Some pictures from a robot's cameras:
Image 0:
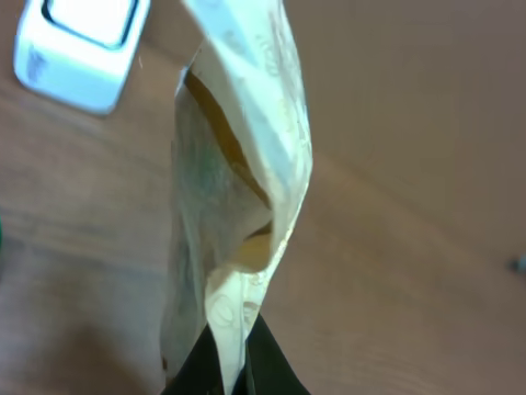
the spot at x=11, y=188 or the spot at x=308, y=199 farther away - The spot at x=308, y=199.
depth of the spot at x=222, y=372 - 6.1 cm.
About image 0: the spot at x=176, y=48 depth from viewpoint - 43.6 cm.
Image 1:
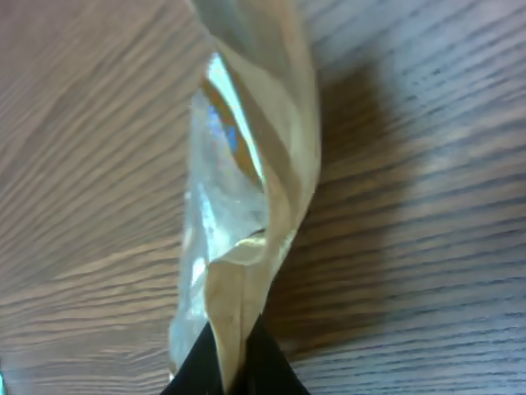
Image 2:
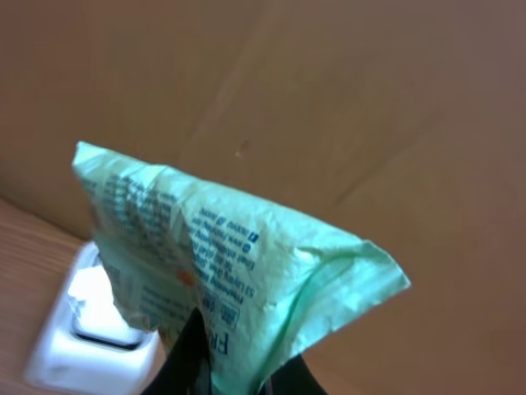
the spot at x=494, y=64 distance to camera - 22.8 cm.
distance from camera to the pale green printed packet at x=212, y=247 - 8.0 cm.
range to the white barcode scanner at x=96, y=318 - 29.6 cm.
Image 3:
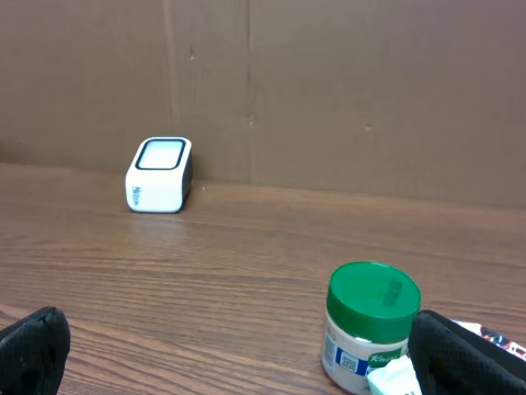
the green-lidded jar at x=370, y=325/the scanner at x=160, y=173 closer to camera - The green-lidded jar.
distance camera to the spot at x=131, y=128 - 67.2 cm.
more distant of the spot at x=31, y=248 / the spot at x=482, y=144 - The spot at x=482, y=144.
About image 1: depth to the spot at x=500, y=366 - 15.3 cm.
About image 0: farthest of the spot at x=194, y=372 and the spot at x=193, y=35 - The spot at x=193, y=35.
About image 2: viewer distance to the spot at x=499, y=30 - 21.6 cm.
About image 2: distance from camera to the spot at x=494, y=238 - 31.5 cm.
